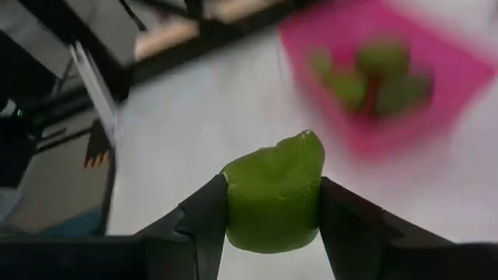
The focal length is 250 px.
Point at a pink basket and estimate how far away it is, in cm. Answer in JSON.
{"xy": [331, 26], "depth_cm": 31.2}
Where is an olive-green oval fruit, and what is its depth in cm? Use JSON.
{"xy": [274, 176], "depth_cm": 9.6}
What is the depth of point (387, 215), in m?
0.07
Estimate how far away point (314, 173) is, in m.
0.10
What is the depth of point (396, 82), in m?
0.24
